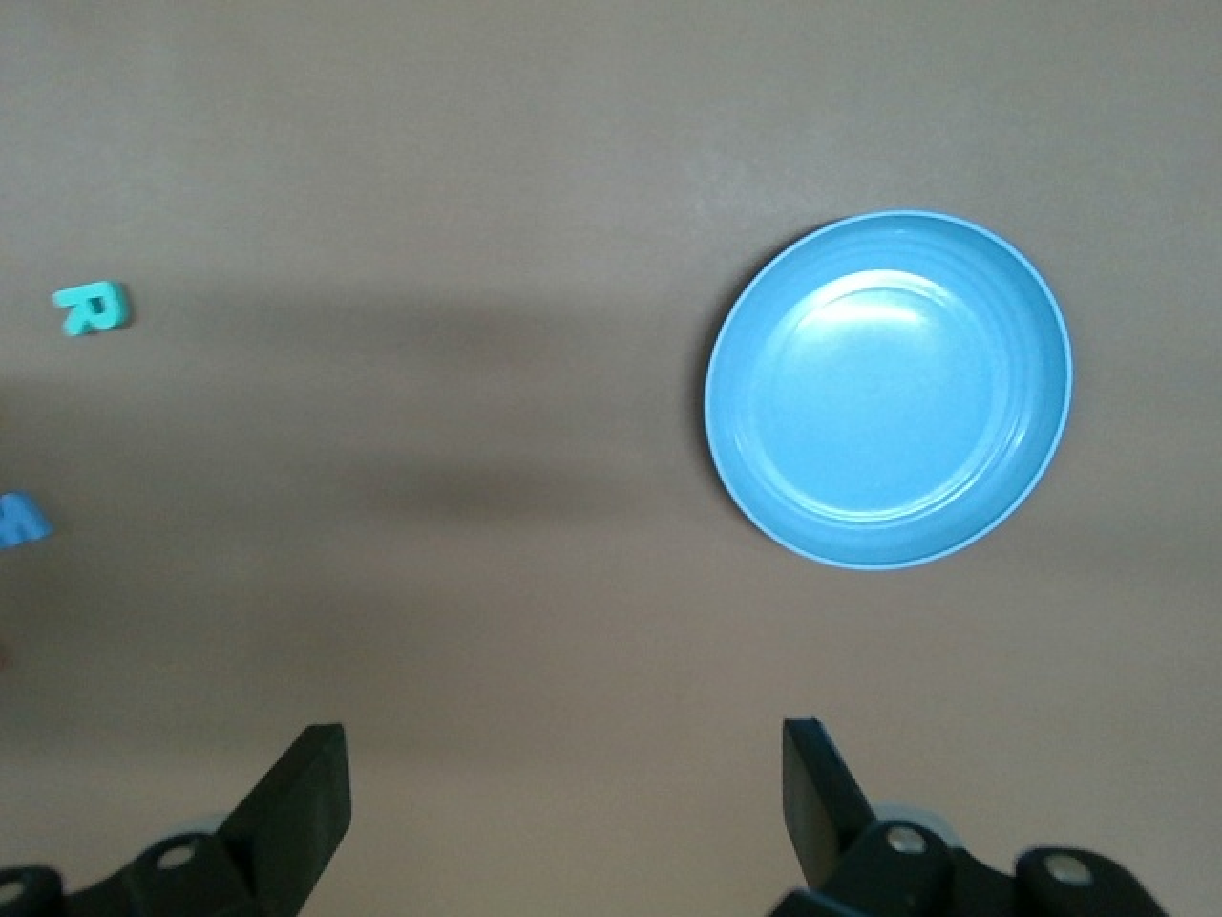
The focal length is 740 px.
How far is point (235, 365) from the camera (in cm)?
42.6
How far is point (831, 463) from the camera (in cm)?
42.6
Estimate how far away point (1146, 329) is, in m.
0.41
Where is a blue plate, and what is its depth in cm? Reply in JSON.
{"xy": [888, 386], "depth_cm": 41.5}
